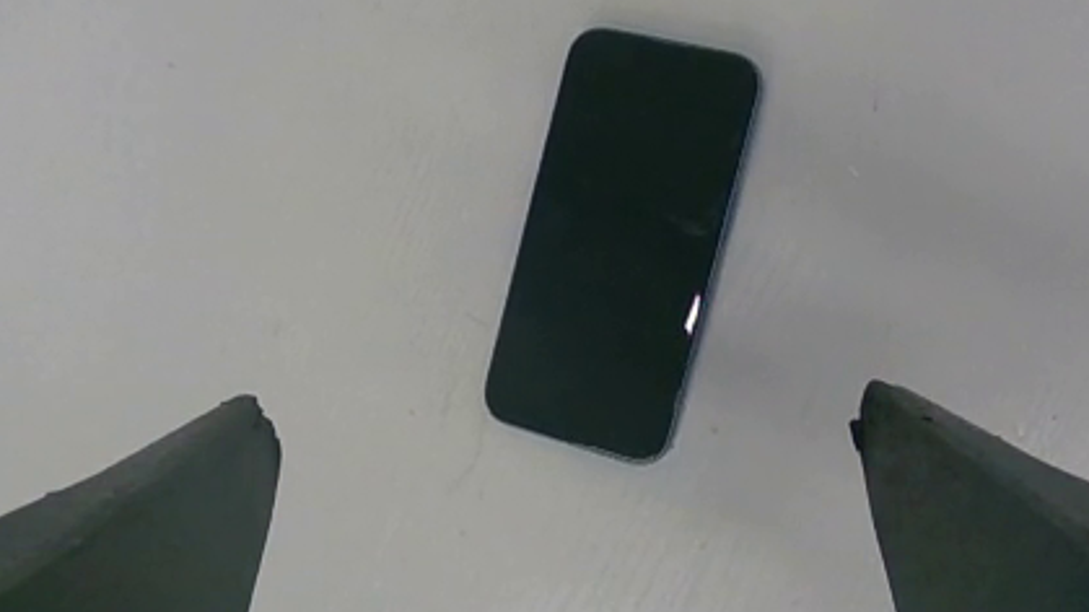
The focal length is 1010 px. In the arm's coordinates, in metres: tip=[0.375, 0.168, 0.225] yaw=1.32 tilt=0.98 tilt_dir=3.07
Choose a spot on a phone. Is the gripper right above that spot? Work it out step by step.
Phone: pixel (652, 125)
Spot straight below the gripper: (727, 388)
Error right in the picture ≈ -0.023 m
Error up in the picture ≈ 0.091 m
Picture right, in the arm's axes = (cos(yaw), sin(yaw)) = (cos(1.32), sin(1.32)) = (0.248, 0.969)
Picture up, in the arm's axes = (-sin(yaw), cos(yaw)) = (-0.969, 0.248)
Move = error right × picture right + error up × picture up = -0.023 × (0.248, 0.969) + 0.091 × (-0.969, 0.248) = (-0.094, 0.000) m
Goal = tip + move = (0.375, 0.168) + (-0.094, 0.000) = (0.281, 0.168) m
Distance to move = √((-0.094)² + 0.000²) = 0.094 m
Lined up (within 0.02 m)? 0.094 ≥ 0.02, so no
